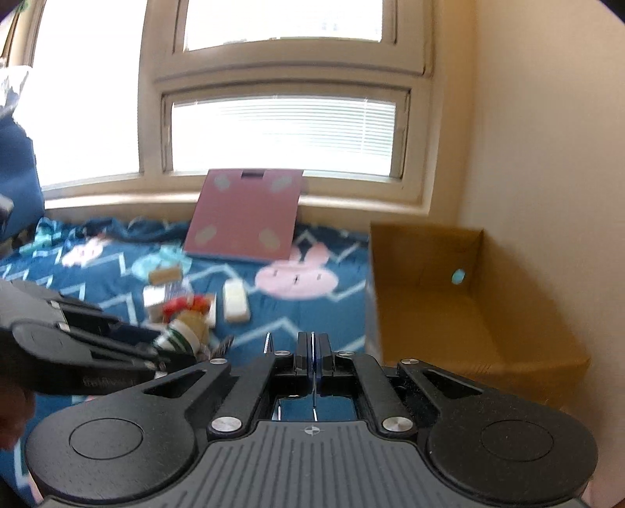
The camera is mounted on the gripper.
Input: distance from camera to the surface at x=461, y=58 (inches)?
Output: 19.1in.
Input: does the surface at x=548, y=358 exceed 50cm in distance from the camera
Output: No.
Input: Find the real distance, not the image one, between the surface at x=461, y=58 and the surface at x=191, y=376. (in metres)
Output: 0.771m.
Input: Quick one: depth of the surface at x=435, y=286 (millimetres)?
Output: 510mm.
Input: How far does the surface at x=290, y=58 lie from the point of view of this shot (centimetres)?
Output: 59.7cm.
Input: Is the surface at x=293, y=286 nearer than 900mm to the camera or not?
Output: Yes.
